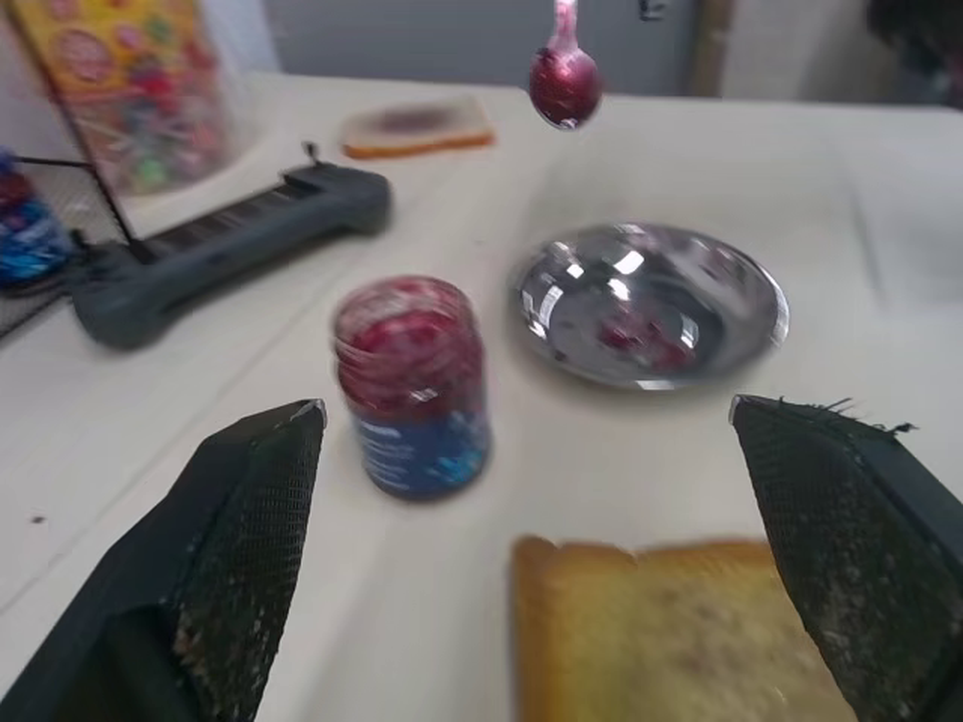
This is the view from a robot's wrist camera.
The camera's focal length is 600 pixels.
If you covered the left half of this photo with your hand, would most of the grey controller still be visible?
(1) yes (2) no
-> (2)
To hold on to the grey controller with a single half-width crop, which side should I cut away, left or right?
(1) left (2) right
-> (2)
Would swinging the camera left bring the metal bowl @ [634, 304] closer to the middle of the image?
(1) no (2) yes
-> (1)
Would pulling the metal bowl @ [634, 304] to the left bring it closer to the centre of the photo?
(1) no (2) yes
-> (2)
